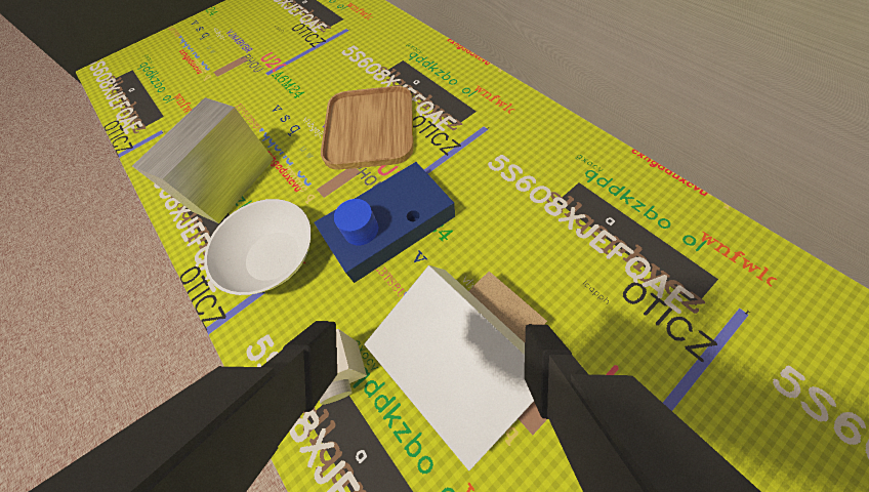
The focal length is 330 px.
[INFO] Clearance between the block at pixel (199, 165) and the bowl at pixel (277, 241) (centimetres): 4.3
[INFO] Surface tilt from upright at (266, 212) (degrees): 34
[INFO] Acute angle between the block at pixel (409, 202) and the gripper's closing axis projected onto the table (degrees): 37
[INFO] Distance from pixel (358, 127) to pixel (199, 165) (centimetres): 21.9
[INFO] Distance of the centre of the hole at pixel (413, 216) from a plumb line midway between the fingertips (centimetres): 19.2
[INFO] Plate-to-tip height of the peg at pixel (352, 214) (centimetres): 3.4
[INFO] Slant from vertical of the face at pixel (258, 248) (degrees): 89
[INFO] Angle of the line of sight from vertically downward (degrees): 28
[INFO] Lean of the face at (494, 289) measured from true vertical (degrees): 90
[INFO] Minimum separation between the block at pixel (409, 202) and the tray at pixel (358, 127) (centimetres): 3.7
